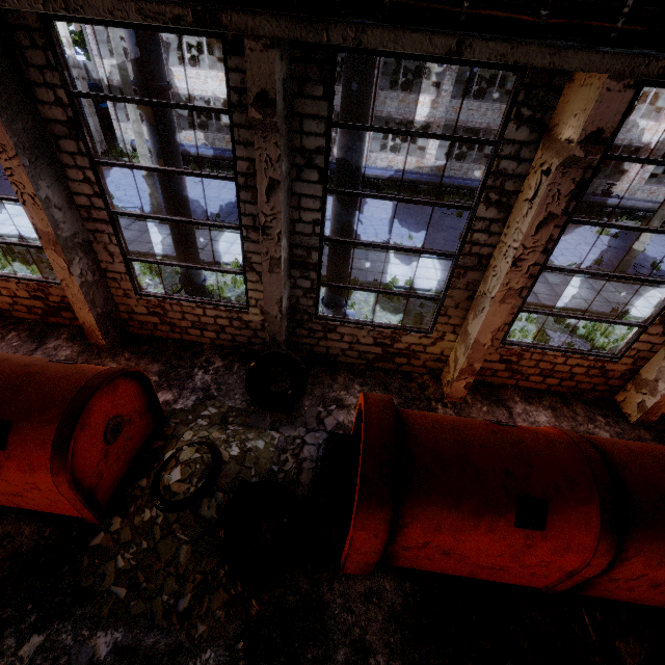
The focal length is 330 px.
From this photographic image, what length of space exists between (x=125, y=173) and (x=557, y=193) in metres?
24.4

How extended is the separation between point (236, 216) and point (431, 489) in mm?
16121

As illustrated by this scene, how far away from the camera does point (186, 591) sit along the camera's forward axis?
499 cm

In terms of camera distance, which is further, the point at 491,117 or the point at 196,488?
the point at 491,117

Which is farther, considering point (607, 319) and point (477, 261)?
point (607, 319)

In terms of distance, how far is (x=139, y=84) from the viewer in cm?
624

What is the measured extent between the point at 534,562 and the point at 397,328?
492cm

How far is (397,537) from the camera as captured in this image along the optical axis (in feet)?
15.4

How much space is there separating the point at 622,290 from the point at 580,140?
13.9m

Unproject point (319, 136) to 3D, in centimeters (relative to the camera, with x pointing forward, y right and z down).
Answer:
(567, -22, -334)

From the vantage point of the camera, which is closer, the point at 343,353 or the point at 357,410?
the point at 357,410

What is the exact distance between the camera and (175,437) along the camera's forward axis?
22.3ft

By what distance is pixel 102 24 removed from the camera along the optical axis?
5.06 meters

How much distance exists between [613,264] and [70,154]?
71.2 feet

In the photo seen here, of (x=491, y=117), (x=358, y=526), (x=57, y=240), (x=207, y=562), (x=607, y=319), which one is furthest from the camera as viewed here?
(x=491, y=117)

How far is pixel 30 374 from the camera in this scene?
516 cm

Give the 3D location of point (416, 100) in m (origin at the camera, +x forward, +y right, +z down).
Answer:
(20.98, 5.28, -14.66)

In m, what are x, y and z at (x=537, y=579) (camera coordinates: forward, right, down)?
(5.10, 3.15, 3.79)

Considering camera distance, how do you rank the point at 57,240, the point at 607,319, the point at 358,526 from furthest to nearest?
the point at 607,319, the point at 57,240, the point at 358,526

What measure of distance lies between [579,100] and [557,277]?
1237 cm

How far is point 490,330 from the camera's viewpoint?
683 centimetres

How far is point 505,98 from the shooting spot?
28562 mm

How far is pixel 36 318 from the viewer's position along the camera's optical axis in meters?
9.16
